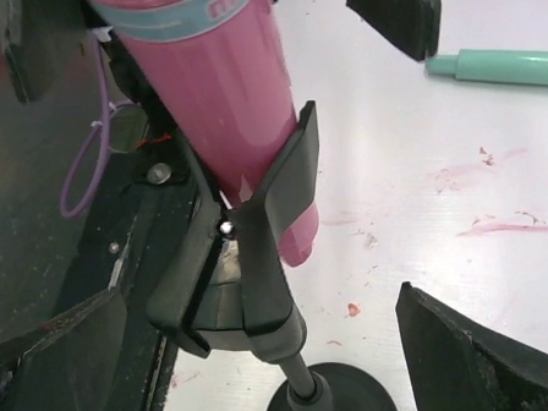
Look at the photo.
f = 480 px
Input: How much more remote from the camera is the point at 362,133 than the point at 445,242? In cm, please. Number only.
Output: 9.5
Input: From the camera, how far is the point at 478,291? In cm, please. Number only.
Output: 41.3
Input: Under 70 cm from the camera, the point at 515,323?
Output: yes
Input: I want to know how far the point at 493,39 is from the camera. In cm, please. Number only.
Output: 58.1
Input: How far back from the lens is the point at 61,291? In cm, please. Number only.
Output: 50.1
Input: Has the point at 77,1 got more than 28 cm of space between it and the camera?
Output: no
